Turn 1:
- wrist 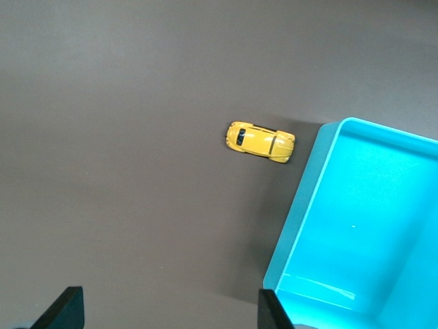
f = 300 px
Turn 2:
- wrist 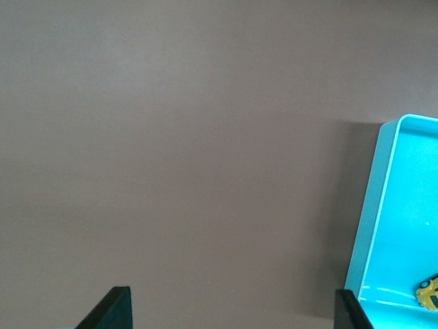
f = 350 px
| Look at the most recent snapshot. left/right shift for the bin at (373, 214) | 0.175 metres to the right |
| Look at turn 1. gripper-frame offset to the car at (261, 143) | 0.117 metres to the right / 0.091 metres up / 0.304 metres forward |
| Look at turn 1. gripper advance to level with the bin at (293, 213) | 0.301 metres |
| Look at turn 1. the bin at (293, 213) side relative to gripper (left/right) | right |
